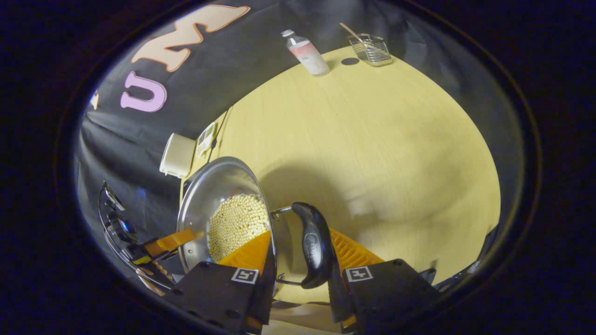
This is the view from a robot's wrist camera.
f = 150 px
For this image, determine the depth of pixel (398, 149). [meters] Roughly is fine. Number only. 0.21
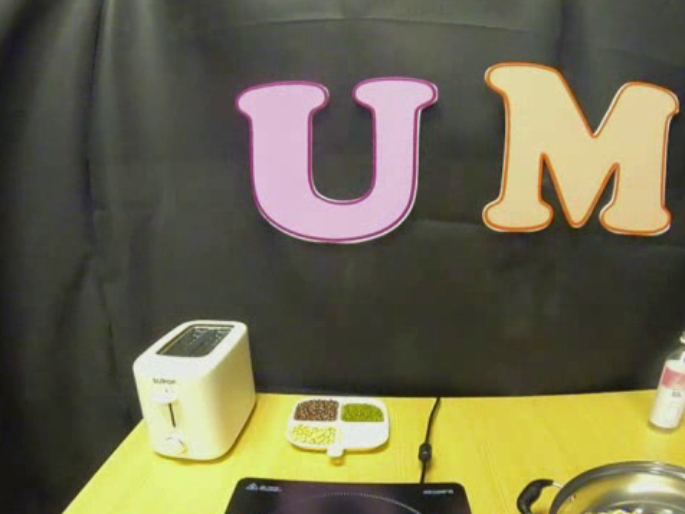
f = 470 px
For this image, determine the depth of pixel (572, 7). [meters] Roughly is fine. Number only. 0.58
